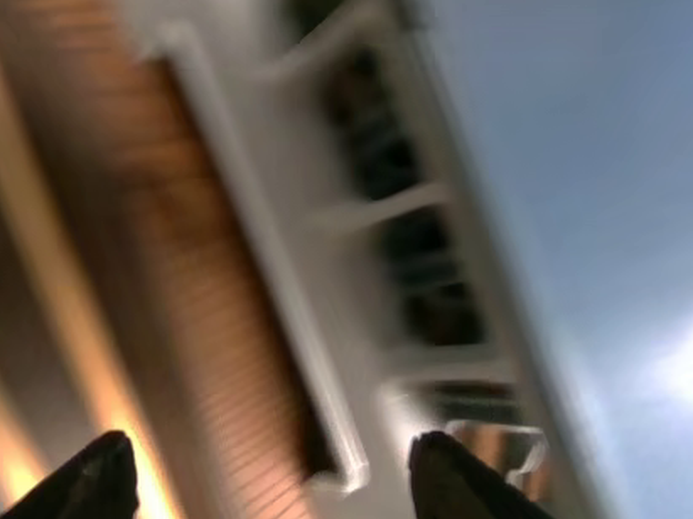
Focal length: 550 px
From the camera, how far is the point at x=260, y=319?
=> Roughly 0.184 m
Range to the point at x=155, y=90?
=> Roughly 0.177 m
Is the point at x=572, y=423 located more distant from the camera compared to the point at x=61, y=315? Write 1 for yes and 0 for no.
=> 0
Please report the distance between the lens and the point at x=226, y=401.
=> Roughly 0.170 m
In this picture, how far from the camera is the point at x=248, y=233?
=> Roughly 0.188 m
